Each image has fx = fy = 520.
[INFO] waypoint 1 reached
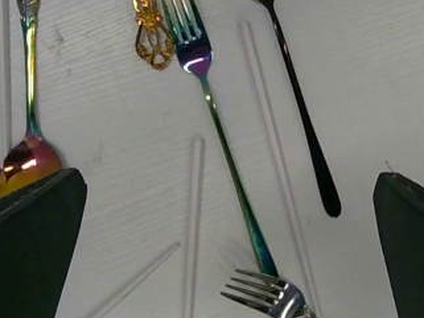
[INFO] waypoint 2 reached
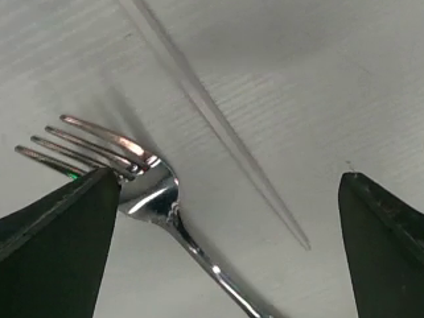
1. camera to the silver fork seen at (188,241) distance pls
Depth: 215 mm.
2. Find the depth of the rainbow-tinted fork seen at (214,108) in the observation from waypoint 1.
343 mm.
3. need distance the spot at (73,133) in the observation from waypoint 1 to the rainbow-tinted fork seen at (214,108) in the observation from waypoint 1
Around 95 mm.
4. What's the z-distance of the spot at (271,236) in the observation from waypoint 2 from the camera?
Depth: 219 mm.
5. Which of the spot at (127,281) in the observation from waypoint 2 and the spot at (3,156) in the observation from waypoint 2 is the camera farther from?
The spot at (127,281) in the observation from waypoint 2 is deeper.
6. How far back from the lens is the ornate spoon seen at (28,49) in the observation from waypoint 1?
I'd estimate 341 mm.
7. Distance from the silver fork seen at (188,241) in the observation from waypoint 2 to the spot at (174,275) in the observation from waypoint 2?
19 mm or so.
